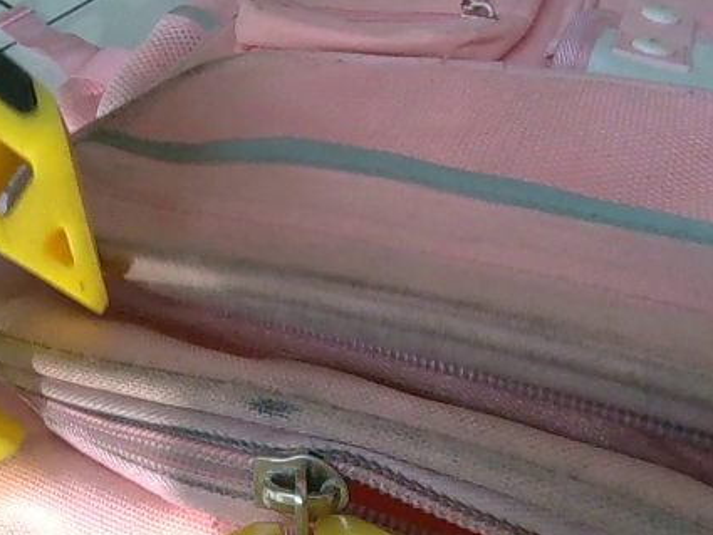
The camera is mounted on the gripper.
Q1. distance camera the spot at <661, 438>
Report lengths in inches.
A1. 4.0 in

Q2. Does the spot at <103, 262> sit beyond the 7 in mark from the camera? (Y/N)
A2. N

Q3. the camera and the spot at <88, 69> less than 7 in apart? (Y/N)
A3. N

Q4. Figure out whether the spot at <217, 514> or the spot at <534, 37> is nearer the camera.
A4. The spot at <217, 514>

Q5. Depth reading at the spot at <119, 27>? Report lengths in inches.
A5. 16.9 in

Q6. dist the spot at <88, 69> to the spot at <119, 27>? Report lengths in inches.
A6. 2.2 in

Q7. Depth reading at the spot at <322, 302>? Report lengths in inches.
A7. 4.6 in

